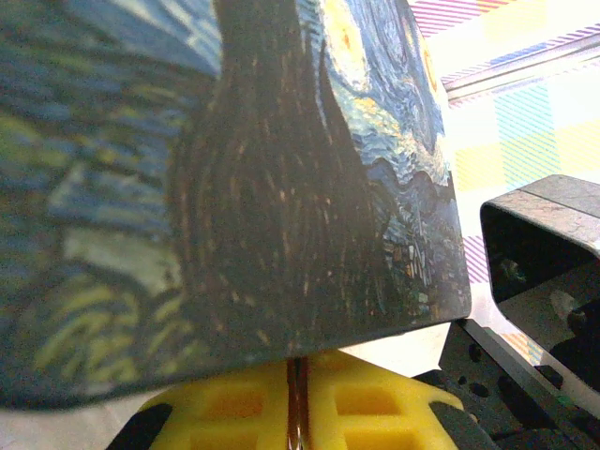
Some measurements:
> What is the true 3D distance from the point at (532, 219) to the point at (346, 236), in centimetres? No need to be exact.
They're about 6 centimetres apart.
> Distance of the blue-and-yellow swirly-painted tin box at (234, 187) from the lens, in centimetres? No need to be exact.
Roughly 4 centimetres from the viewpoint.
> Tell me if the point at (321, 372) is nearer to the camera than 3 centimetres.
nope
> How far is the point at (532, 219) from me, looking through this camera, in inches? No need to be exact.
4 inches or so.
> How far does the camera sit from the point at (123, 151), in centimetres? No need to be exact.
Its depth is about 3 centimetres.
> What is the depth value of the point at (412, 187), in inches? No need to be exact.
4 inches.
